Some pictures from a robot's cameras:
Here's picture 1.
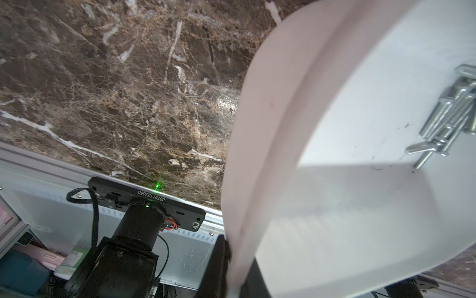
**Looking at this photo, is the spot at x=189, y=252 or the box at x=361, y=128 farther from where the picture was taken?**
I'd go with the spot at x=189, y=252.

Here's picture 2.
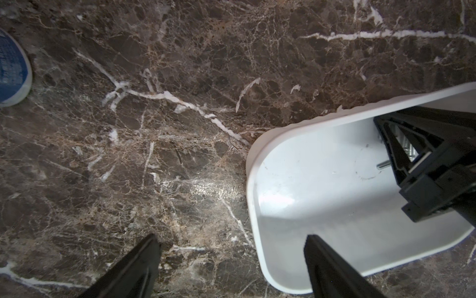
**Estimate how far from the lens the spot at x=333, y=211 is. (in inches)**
Estimated at 8.9 in.

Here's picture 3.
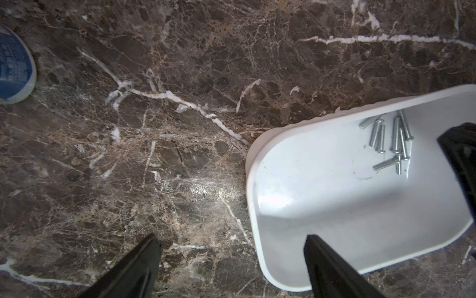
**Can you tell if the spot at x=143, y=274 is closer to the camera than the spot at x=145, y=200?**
Yes.

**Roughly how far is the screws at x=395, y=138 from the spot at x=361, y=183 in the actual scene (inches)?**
My estimate is 2.7 in.

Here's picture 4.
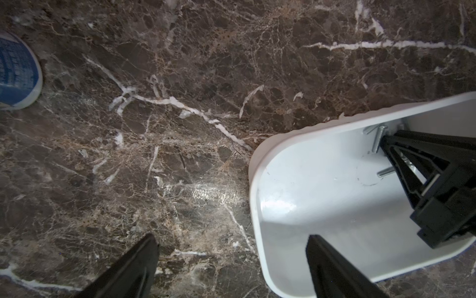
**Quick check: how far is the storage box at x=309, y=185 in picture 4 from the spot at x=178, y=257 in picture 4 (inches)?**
It's about 7.5 in.

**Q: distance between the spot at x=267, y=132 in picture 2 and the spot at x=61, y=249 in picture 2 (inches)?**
Somewhere around 10.9 in.

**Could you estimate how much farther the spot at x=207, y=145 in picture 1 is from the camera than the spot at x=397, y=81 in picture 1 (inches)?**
I'd say 2.8 in.

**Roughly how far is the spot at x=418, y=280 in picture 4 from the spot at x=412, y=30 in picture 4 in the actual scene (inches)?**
Approximately 14.3 in.

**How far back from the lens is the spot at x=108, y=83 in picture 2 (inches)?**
Roughly 6.4 in.

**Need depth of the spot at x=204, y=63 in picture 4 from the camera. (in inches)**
Roughly 6.7 in from the viewpoint.

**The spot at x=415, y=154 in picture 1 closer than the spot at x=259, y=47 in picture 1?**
No.

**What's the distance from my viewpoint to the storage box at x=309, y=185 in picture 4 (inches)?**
8.4 in or so.

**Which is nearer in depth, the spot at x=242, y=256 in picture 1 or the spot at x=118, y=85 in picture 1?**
The spot at x=242, y=256 in picture 1 sits closer.

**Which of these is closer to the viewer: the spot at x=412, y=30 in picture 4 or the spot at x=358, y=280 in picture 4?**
The spot at x=358, y=280 in picture 4 is nearer.

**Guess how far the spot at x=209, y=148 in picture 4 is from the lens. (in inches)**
Maybe 7.5 in.

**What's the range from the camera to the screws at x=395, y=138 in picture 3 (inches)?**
It's about 8.5 in away.

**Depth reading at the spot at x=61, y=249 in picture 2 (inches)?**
7.8 in.

